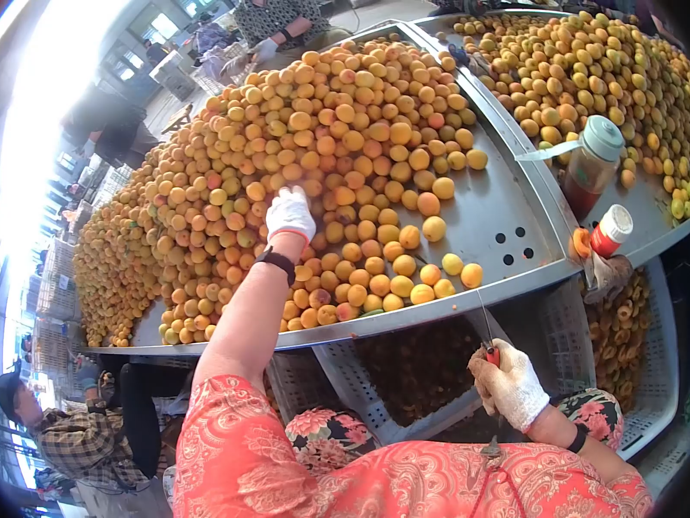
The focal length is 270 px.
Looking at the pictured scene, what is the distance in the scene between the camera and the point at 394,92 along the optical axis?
0.475 m

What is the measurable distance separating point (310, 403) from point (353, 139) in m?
0.672

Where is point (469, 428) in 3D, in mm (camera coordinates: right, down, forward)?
(367, 496, 591)

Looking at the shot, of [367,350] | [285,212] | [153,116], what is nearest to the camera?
[285,212]

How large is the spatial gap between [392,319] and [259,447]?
254 millimetres

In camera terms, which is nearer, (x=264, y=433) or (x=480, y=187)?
(x=264, y=433)

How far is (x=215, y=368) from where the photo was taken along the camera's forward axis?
22.3 centimetres

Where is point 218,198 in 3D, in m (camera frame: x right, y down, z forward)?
(-0.280, -0.134, 0.528)

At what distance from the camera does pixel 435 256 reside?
443mm

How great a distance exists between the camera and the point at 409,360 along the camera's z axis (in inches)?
26.22

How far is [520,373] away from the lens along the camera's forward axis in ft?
0.759

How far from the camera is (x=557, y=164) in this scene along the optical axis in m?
0.372

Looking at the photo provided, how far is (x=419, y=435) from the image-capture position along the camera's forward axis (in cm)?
45.7

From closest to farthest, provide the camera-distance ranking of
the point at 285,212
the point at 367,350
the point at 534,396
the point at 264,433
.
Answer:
the point at 264,433, the point at 534,396, the point at 285,212, the point at 367,350

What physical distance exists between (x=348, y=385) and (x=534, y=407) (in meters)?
0.443

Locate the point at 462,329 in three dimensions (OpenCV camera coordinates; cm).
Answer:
(31.6, 19.0, 64.3)

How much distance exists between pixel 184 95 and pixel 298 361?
4690 millimetres

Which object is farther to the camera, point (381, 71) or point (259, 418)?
point (381, 71)

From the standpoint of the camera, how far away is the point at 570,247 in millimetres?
287

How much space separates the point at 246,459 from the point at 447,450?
0.749ft

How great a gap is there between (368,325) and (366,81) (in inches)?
18.42

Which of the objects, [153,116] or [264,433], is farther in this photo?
[153,116]

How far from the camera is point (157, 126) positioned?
10.463 ft
